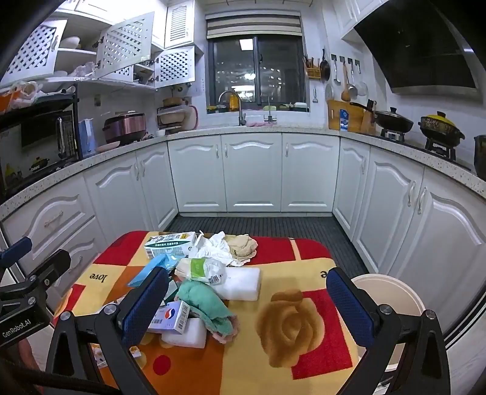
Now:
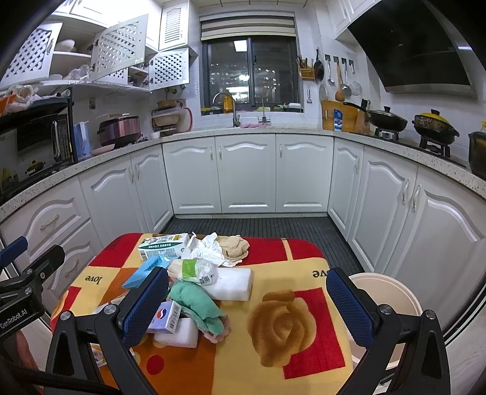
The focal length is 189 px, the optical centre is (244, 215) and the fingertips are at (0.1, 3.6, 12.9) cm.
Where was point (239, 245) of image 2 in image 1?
[247, 244]
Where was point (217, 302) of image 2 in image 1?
[225, 302]
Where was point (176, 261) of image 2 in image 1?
[184, 260]
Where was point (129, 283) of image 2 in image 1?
[136, 282]
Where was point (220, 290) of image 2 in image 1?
[229, 289]
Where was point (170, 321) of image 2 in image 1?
[179, 321]
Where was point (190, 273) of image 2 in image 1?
[199, 273]
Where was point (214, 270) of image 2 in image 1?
[223, 270]
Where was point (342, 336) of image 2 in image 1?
[350, 337]
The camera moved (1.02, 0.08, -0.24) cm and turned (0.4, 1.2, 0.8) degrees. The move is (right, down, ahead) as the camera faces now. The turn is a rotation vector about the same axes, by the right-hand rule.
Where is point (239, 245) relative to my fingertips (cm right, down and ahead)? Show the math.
Same point in image 1: (247, 244)
Lens distortion: small
With the camera's turn undone = (247, 244) rotated by (-0.4, -1.2, -0.8) degrees = (243, 245)
Shift in x = 243 - 239 = 4 px, too small to triangulate
Depth ~ 37.8 cm
Right of the camera = (x - centre x) * depth / focal length = (239 - 244) * 37.8 / 189 = -1.0 cm
Down from the camera = (y - centre y) * depth / focal length = (245 - 215) * 37.8 / 189 = 6.0 cm
Offset = (right, down, depth) - fingertips = (-1.0, 6.0, 37.8) - (0.1, 3.6, 12.9) = (-1.1, 2.4, 24.9) cm
Would the fingertips close on that exact spot? no
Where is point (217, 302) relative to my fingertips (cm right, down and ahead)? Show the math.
Same point in image 1: (225, 302)
Lens distortion: small
With the camera's turn undone = (225, 302) rotated by (-0.4, -1.2, -0.8) degrees = (222, 304)
Shift in x = 222 - 217 = 5 px, too small to triangulate
Depth ~ 28.9 cm
Right of the camera ~ -4.5 cm
Down from the camera ~ 14.6 cm
Offset = (right, down, depth) - fingertips = (-4.5, 14.6, 28.9) - (0.1, 3.6, 12.9) = (-4.6, 11.0, 16.0) cm
Would the fingertips close on that exact spot? no
